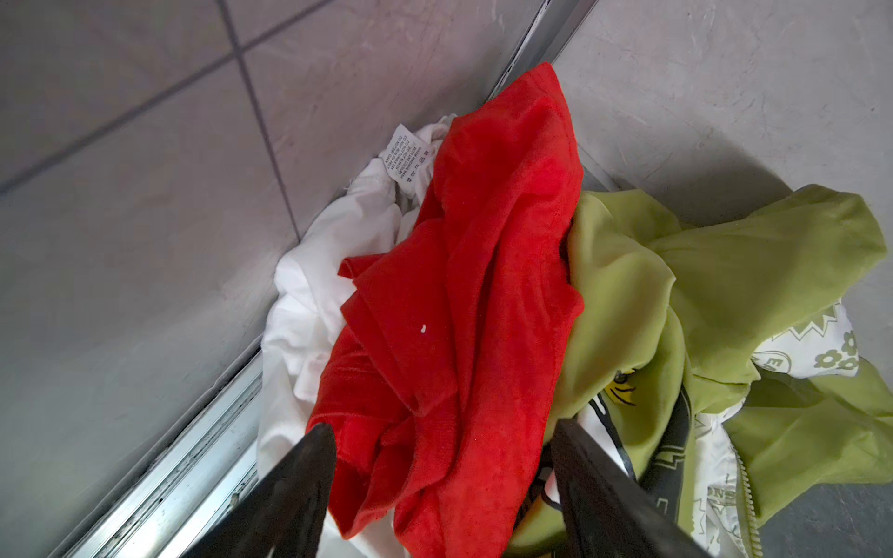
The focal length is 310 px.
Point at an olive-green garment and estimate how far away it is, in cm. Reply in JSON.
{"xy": [686, 293], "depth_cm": 19.2}
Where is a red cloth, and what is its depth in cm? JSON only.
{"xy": [463, 308], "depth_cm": 12.7}
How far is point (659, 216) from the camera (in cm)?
31.4
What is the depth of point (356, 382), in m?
0.157
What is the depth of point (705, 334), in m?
0.164
